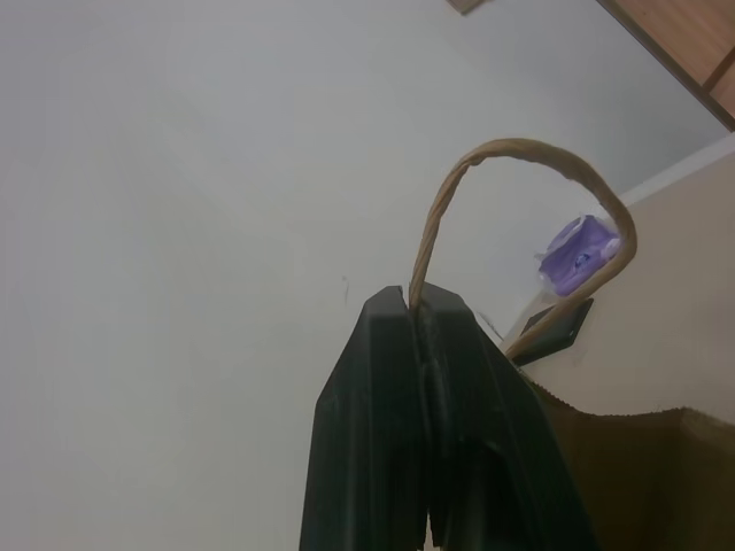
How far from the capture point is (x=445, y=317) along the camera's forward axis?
0.074 metres

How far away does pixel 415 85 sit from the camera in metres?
0.854

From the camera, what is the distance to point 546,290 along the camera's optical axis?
73.4 centimetres

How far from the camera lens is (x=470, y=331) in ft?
0.237

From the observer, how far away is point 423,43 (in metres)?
0.882

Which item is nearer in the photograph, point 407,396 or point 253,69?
point 407,396

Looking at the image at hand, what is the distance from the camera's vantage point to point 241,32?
2.639ft

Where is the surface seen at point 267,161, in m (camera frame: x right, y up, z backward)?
(-0.173, 0.193, -0.775)

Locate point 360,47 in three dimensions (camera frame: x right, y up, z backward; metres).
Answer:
(-0.016, 0.424, -0.847)

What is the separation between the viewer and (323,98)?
31.99 inches

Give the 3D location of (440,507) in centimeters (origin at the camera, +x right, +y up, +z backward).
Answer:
(1.0, -3.3, -6.3)

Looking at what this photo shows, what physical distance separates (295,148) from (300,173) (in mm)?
47

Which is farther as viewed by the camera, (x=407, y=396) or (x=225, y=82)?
(x=225, y=82)

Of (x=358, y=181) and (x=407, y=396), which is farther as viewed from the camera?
(x=358, y=181)

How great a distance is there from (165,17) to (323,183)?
0.403 m

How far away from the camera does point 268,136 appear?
78.3 centimetres

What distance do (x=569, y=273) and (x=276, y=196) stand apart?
486 millimetres

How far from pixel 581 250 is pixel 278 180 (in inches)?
19.81

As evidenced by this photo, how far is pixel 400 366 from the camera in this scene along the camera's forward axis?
2.67 inches

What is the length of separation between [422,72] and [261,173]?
0.367 metres
